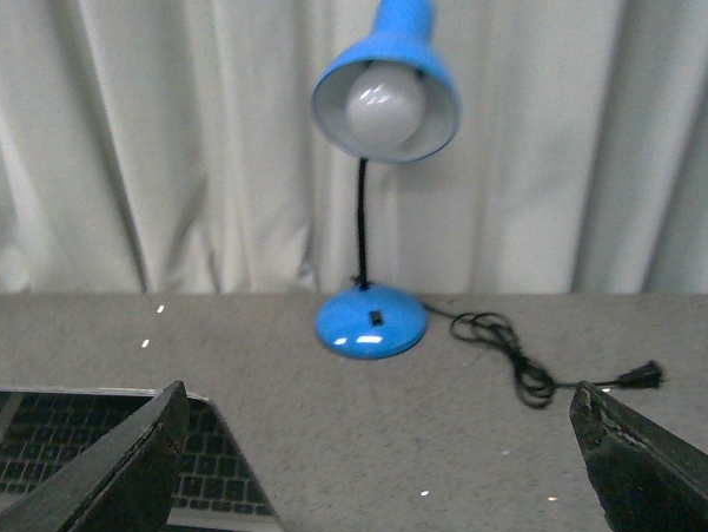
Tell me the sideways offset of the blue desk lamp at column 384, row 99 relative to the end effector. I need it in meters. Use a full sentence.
Seen from the wrist camera, the blue desk lamp at column 384, row 99 is offset from the fingertips by 0.036 m to the right.
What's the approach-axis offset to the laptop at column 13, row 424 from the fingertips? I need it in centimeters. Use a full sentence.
In the pointing direction, the distance still to close between the jaws and the laptop at column 13, row 424 is 12.4 cm.
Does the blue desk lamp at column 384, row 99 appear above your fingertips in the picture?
Yes.
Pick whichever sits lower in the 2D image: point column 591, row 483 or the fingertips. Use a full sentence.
In the 2D image, point column 591, row 483 appears lower than the fingertips.
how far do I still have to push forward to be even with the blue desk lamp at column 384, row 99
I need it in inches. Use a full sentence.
The forward offset of the blue desk lamp at column 384, row 99 from the gripper's fingertips along the gripper's pointing direction is 13.6 in.
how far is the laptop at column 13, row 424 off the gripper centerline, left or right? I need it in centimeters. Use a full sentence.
The lateral shift required before the jaws line up with the laptop at column 13, row 424 is 19.9 cm to the left.
